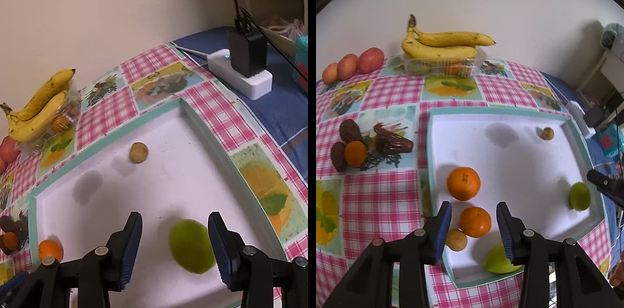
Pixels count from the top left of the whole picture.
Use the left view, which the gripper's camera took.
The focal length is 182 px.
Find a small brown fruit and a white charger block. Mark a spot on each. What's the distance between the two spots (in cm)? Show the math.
Small brown fruit: pixel (138, 152), depth ≈ 21.1 cm
White charger block: pixel (257, 84), depth ≈ 21.2 cm
Offset in the image plane ≈ 18.5 cm
Depth offset = 21.2 - 21.1 = 0.1 cm
Total distance = √(offset in the image plane² + depth offset²) = √(18.5² + 0.1²) = 18.5 cm
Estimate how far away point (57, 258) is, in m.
0.182
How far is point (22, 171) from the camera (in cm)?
33.1
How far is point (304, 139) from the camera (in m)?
0.177
